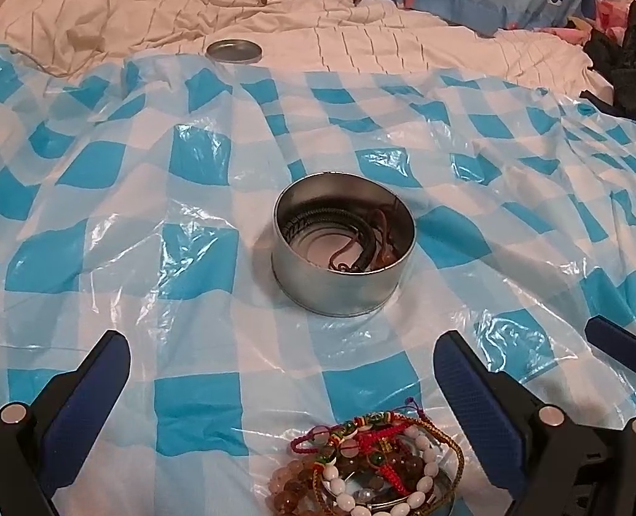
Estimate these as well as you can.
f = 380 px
- What is the distance between the camera and the blue-checked plastic sheet @ <35, 259>, in metres?
= 0.197
- Estimate the distance between the camera and the open round tin @ <343, 252>. In metres, please.
= 0.289
- Estimate how far from the lens the spot at pixel <234, 391> is. In metres, please.
= 0.205
